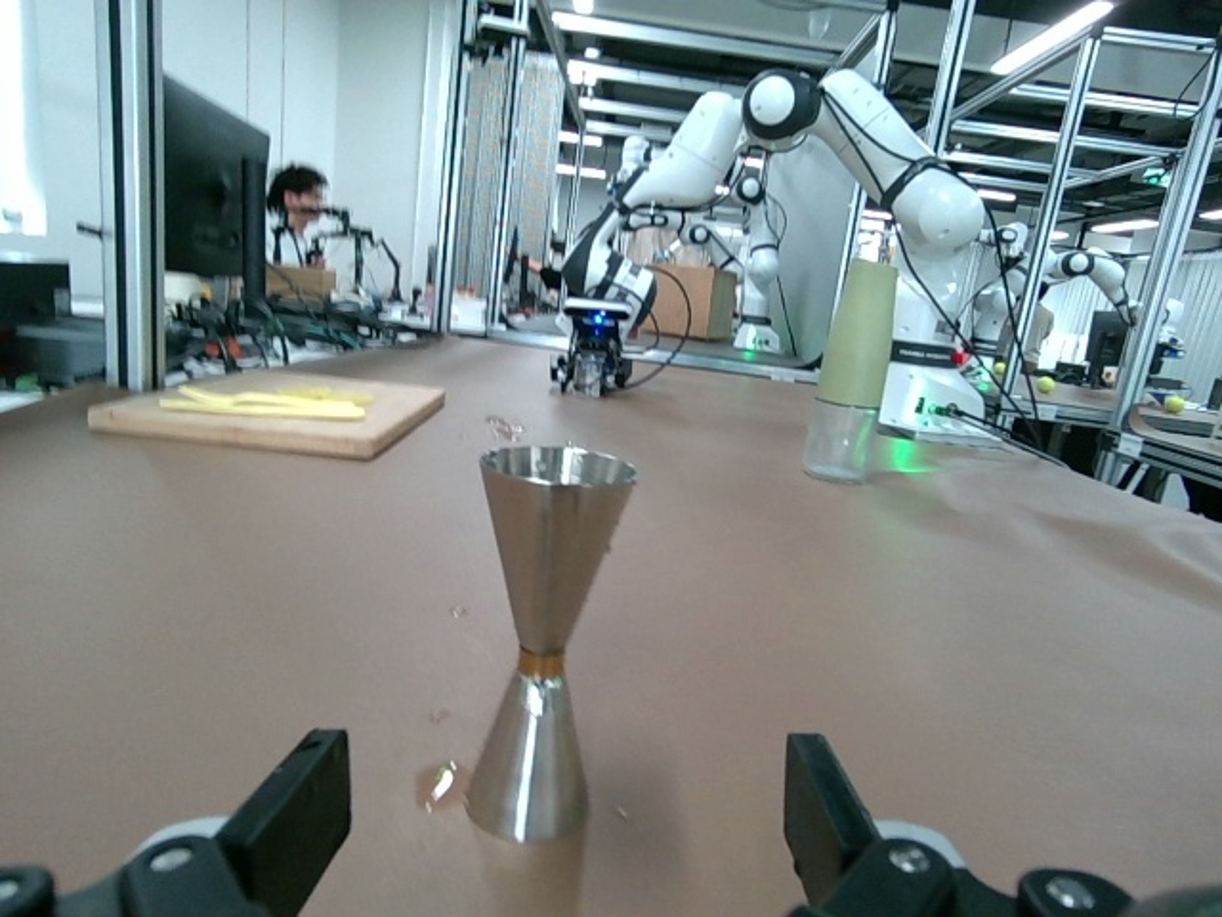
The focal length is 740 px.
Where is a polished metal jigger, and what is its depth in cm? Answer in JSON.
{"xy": [558, 497], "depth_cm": 20.0}
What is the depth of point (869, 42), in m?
2.437
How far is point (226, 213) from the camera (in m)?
1.407
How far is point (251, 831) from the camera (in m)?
0.114
